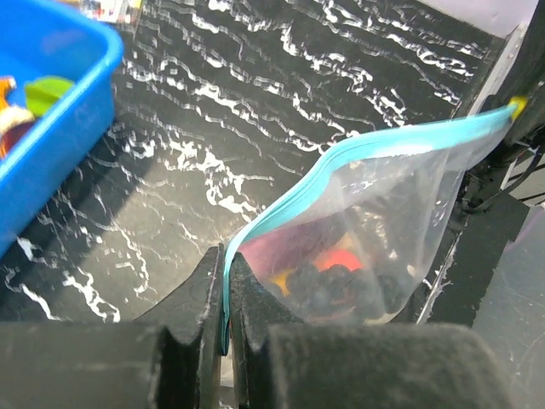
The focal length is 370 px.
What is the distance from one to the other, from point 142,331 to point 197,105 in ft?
1.712

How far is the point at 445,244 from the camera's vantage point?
0.490 m

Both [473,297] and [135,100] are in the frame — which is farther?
[135,100]

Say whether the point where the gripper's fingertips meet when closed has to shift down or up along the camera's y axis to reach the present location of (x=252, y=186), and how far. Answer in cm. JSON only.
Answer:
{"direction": "up", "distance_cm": 4.4}

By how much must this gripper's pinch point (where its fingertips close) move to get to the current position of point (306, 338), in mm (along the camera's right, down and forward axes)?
(22, -8, -115)

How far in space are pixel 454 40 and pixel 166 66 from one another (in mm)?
481

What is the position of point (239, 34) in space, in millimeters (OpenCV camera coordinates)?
(-54, -273, 589)

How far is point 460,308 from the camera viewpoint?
0.457 meters

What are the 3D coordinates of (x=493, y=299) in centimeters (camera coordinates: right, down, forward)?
(26.5, 11.5, 47.2)

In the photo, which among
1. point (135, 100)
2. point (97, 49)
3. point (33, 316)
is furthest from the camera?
point (135, 100)

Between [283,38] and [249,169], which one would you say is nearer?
[249,169]

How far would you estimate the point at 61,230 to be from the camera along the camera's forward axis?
16.40 inches

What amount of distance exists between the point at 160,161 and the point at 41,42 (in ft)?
0.708

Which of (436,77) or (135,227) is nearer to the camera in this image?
(135,227)

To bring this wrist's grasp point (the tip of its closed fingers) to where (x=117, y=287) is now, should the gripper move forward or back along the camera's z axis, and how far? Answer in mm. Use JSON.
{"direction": "forward", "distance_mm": 254}

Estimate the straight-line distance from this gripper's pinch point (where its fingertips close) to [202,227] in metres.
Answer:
0.308

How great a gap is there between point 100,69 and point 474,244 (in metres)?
0.494

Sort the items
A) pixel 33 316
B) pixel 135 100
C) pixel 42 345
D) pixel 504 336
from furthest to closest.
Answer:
pixel 135 100, pixel 504 336, pixel 33 316, pixel 42 345

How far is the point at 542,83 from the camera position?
0.738ft

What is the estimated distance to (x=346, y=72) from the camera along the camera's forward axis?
0.588m

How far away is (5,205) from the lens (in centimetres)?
34.4

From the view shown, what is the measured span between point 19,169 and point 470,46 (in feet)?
2.286

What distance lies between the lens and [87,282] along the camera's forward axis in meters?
0.398

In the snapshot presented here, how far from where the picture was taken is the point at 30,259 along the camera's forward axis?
0.397 meters

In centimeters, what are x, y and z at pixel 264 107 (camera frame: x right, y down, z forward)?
(-1.3, -14.0, 53.7)

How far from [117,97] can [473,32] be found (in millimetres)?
601

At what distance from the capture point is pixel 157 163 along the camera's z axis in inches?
18.65
